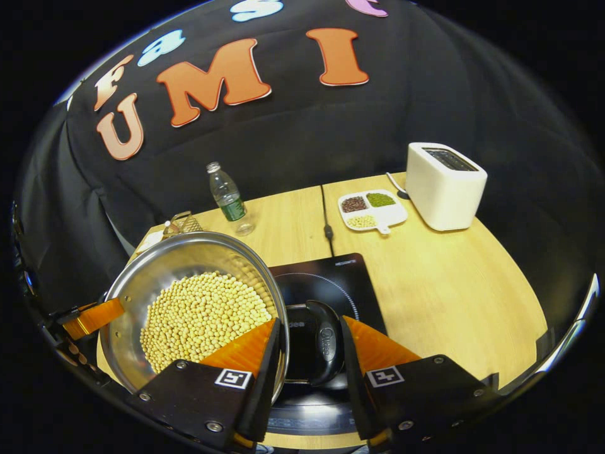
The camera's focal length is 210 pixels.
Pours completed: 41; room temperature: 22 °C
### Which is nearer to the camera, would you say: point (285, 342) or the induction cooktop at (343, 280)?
point (285, 342)

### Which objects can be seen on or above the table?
There is a metal pan of yellowish beans, a black cooktop, a clear bottle, a white divided dish, a white toaster-like appliance, and the gripper's orange-tipped fingers.

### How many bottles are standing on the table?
There is one bottle on the table.

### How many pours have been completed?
41 pours

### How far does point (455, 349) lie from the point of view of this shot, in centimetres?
17.9

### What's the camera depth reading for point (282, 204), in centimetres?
62.5

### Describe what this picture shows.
A gripper with orange-tipped fingers is at a metal pan full of yellowish beans by a black cooktop on a wooden table, with a bottle, a divided dish and a white appliance behind it and colorful letters on a black curtain.

